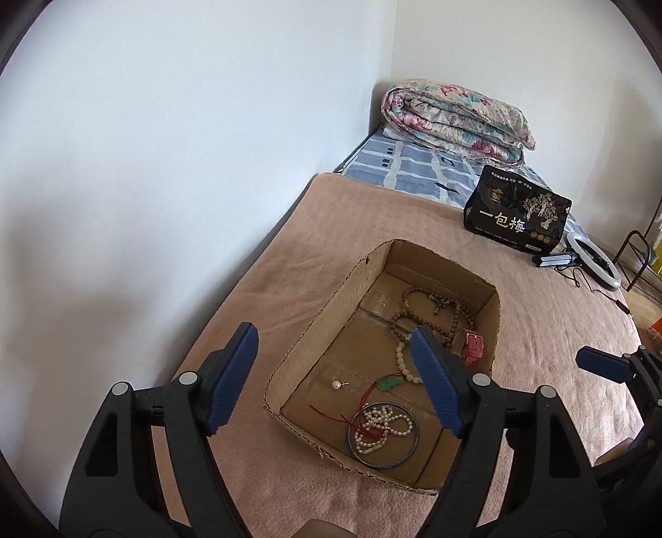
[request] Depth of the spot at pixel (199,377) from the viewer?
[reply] Approximately 7.2 cm
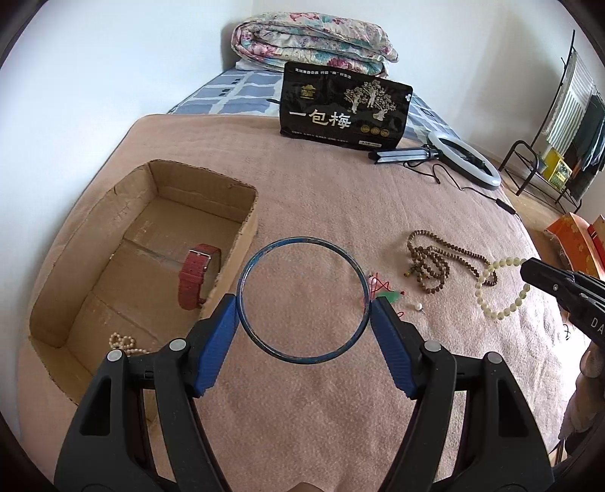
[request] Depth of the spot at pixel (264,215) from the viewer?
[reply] Approximately 28.5 cm
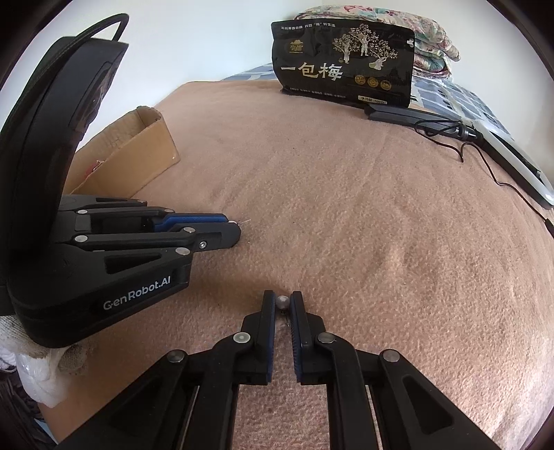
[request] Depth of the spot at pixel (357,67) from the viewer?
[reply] Approximately 21.8 cm
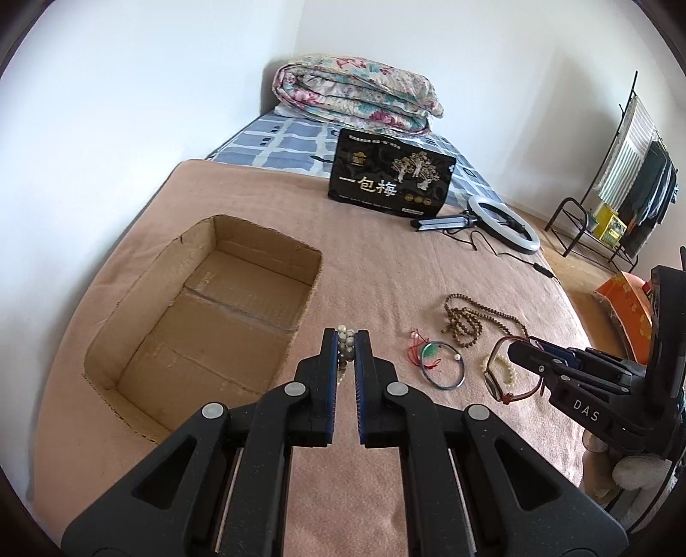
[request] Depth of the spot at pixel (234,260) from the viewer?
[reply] Approximately 33.5 cm
